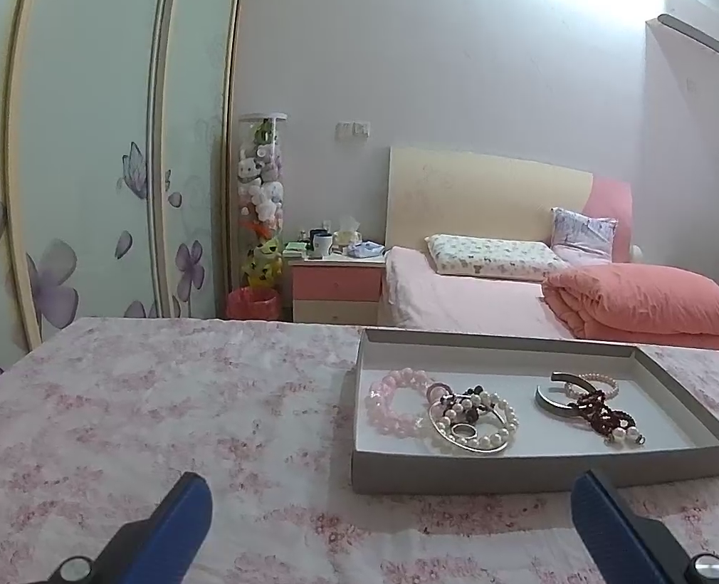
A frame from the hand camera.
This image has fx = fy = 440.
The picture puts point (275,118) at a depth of 2.11 meters.
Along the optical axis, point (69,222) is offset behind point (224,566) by 0.80 meters.
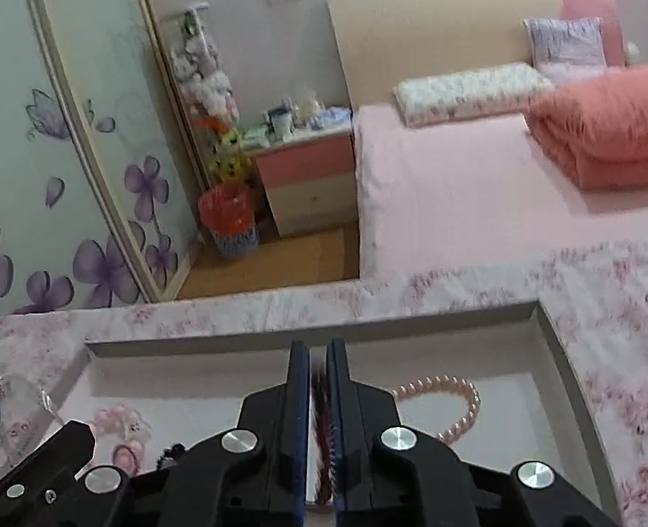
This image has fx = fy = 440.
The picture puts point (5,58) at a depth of 1.00 meters.
